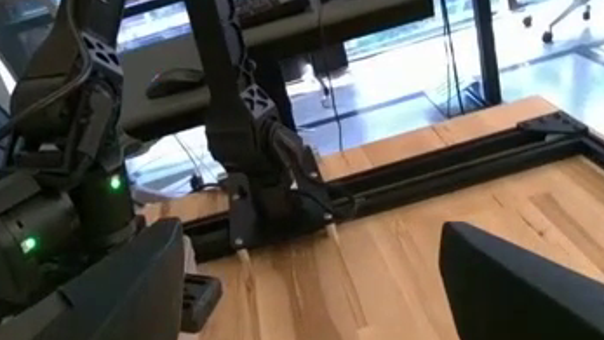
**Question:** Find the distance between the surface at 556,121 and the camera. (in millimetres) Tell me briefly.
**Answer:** In camera coordinates, the surface at 556,121 has a depth of 722 millimetres.

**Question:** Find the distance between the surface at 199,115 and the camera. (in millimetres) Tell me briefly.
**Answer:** In camera coordinates, the surface at 199,115 has a depth of 1031 millimetres.

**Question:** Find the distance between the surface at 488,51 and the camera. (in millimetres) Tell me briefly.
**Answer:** In camera coordinates, the surface at 488,51 has a depth of 2614 millimetres.

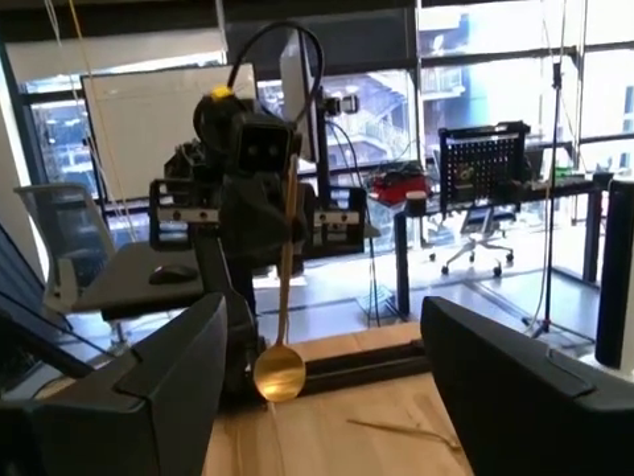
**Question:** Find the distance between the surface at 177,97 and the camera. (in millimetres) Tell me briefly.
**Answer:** In camera coordinates, the surface at 177,97 has a depth of 3025 millimetres.

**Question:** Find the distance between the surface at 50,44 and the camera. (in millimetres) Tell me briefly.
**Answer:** In camera coordinates, the surface at 50,44 has a depth of 3010 millimetres.

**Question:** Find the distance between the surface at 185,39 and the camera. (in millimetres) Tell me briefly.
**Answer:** In camera coordinates, the surface at 185,39 has a depth of 3172 millimetres.

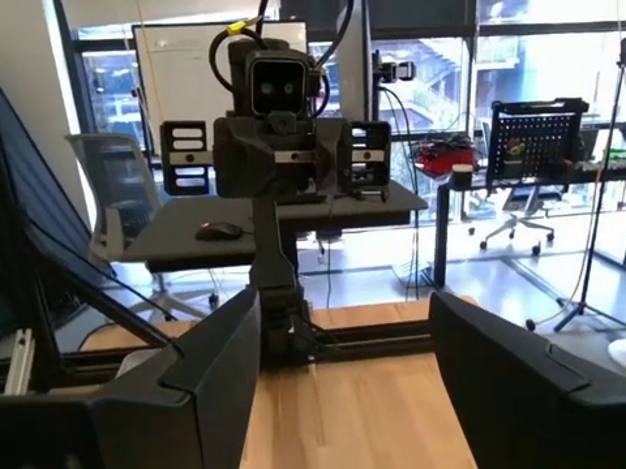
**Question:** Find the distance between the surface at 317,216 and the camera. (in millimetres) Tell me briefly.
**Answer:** In camera coordinates, the surface at 317,216 has a depth of 1064 millimetres.

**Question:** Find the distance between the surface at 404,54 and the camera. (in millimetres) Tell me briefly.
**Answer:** In camera coordinates, the surface at 404,54 has a depth of 3420 millimetres.

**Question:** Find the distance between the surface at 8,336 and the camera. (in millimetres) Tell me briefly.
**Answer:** In camera coordinates, the surface at 8,336 has a depth of 2498 millimetres.

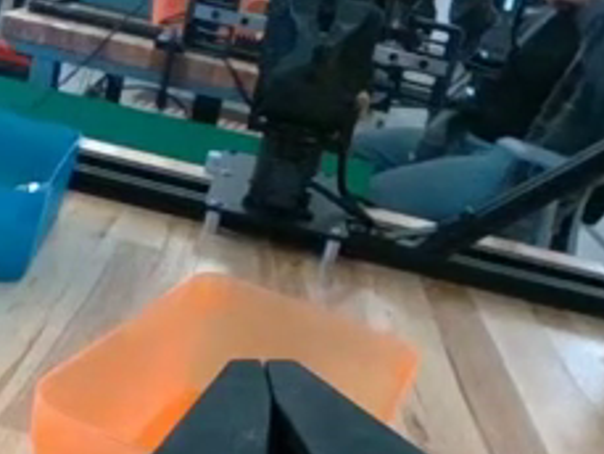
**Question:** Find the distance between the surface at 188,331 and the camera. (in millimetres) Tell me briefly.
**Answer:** In camera coordinates, the surface at 188,331 has a depth of 447 millimetres.

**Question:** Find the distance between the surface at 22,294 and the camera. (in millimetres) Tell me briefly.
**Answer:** In camera coordinates, the surface at 22,294 has a depth of 533 millimetres.

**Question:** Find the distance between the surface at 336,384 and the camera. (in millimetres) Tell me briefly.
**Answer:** In camera coordinates, the surface at 336,384 has a depth of 454 millimetres.

